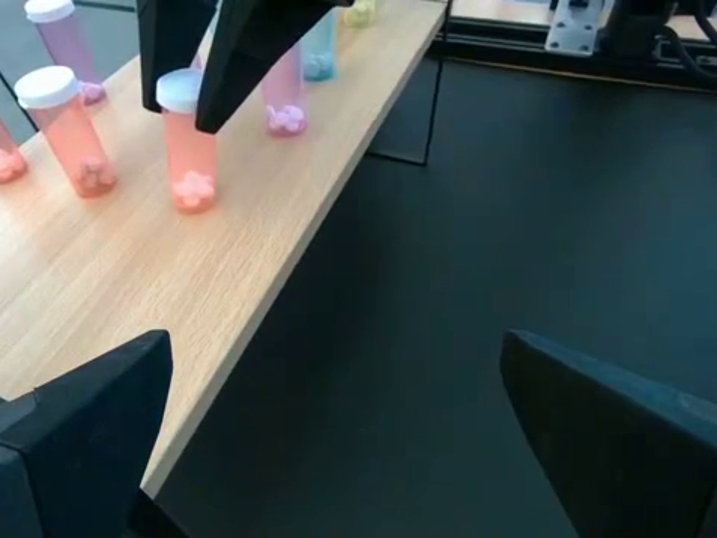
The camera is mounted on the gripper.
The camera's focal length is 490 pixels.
Is the pink medicine bottle at pixel x=193, y=151 less than 10 centimeters from the gripper's fingertips? (yes/no)
Answer:
No.
